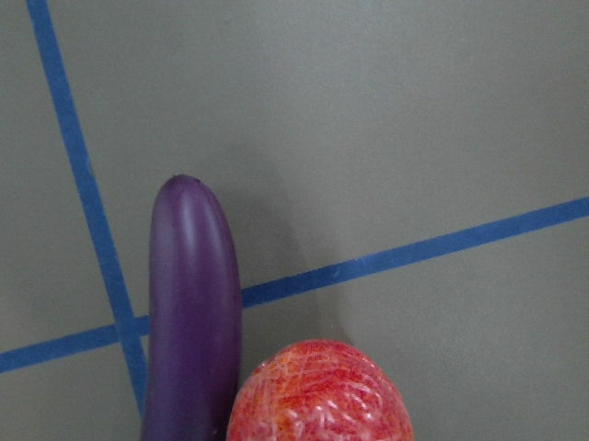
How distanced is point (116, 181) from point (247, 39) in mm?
98

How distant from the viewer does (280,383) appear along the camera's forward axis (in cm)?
15.7

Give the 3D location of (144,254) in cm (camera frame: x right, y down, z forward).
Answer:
(-7.6, 1.8, 21.5)

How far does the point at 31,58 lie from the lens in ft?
0.700

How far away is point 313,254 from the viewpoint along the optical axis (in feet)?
0.709

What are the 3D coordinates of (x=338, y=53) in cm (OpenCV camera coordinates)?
(2.2, -8.5, 21.7)

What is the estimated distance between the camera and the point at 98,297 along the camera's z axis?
214 millimetres

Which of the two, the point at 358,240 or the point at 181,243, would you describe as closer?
the point at 181,243

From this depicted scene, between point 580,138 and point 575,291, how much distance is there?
0.261ft

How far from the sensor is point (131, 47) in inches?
8.44

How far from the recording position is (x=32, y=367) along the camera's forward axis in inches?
8.39

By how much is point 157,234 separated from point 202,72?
0.087 m

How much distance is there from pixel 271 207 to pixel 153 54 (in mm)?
98

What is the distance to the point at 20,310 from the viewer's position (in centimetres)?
21.3

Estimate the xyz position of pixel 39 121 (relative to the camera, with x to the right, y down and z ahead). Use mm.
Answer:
(-129, -49, 213)

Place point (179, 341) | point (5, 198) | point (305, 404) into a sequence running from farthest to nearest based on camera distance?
1. point (5, 198)
2. point (179, 341)
3. point (305, 404)

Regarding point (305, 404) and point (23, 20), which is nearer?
point (305, 404)

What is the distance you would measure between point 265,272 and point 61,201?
0.109 metres

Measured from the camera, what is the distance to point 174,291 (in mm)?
181

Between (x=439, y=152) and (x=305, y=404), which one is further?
(x=439, y=152)

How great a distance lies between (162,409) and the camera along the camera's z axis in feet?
0.582

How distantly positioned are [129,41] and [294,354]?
0.566 ft

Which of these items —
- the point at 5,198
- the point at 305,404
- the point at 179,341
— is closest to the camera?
the point at 305,404
